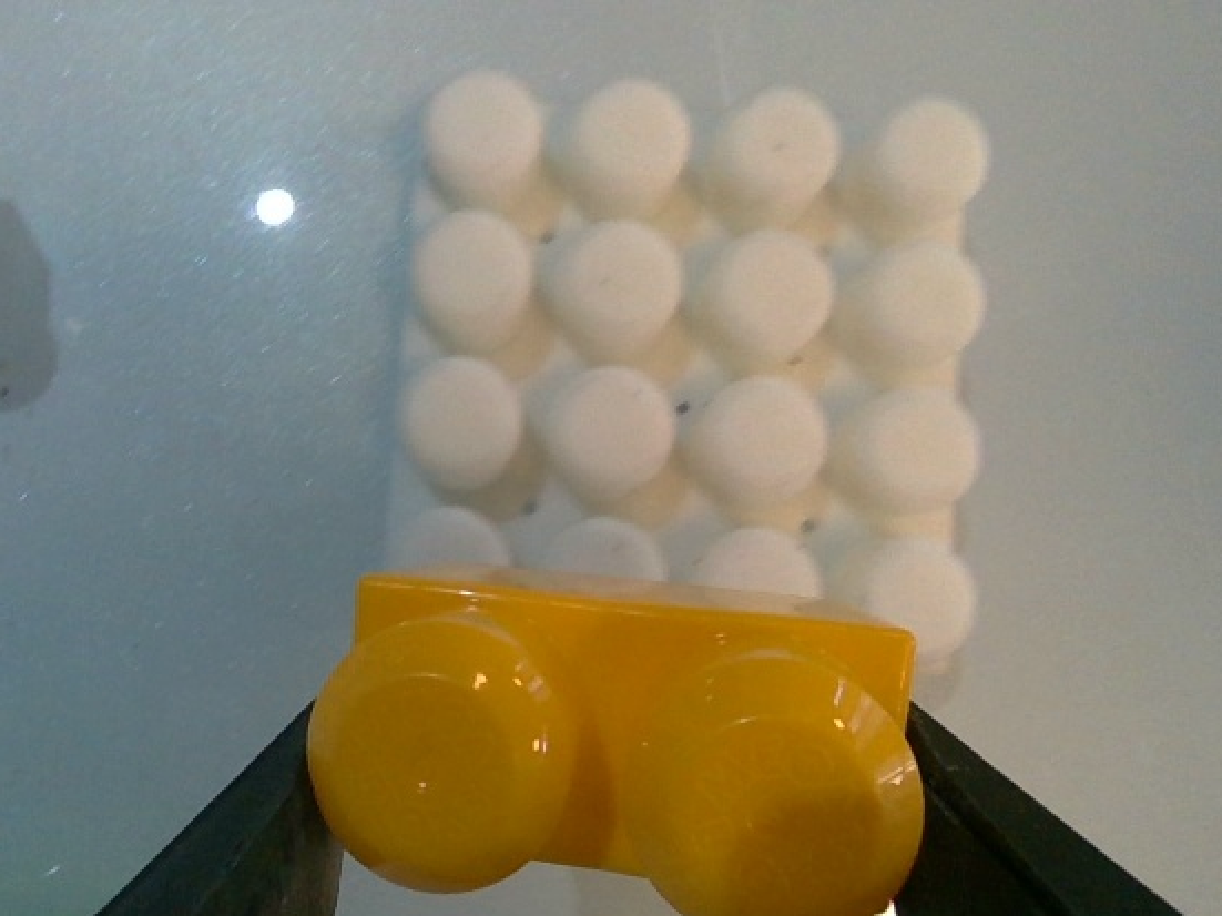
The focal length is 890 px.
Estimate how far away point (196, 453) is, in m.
0.21
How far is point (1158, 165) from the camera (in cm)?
20.4
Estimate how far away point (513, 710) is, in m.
0.08
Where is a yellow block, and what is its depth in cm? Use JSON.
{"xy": [701, 741], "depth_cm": 7.7}
